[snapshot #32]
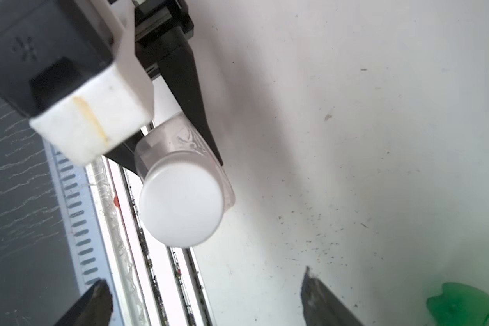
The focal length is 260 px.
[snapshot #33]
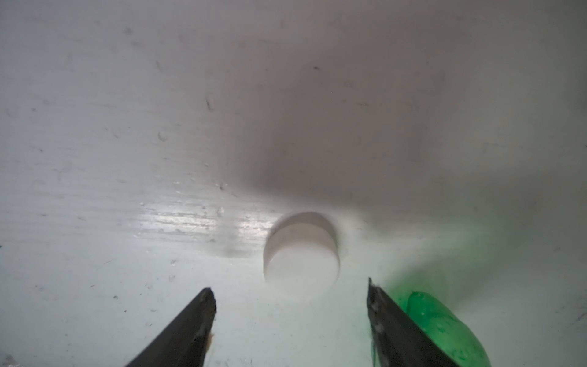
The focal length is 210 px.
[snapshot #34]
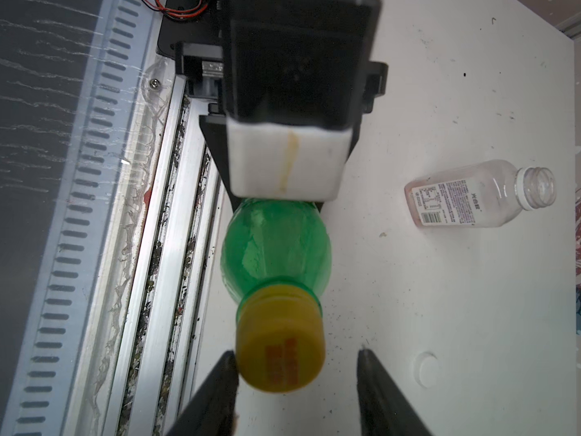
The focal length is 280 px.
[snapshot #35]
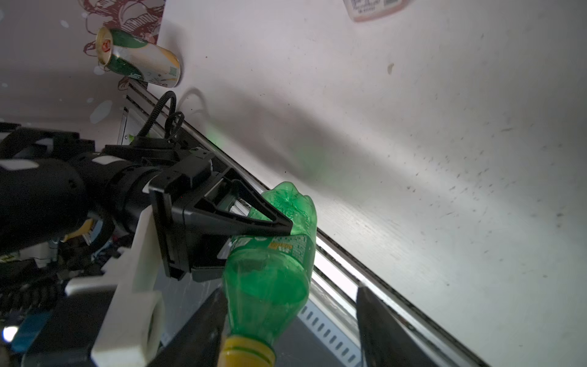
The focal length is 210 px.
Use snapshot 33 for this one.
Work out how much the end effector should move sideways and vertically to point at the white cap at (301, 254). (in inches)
Right by 0.2 in; up by 0.4 in

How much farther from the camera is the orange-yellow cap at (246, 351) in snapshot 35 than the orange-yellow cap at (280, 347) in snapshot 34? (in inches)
0.8 in

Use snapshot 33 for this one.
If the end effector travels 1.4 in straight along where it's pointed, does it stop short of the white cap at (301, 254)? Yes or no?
No

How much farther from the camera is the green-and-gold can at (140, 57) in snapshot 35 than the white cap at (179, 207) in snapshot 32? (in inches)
8.9 in

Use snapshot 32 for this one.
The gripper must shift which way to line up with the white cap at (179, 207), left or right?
Left

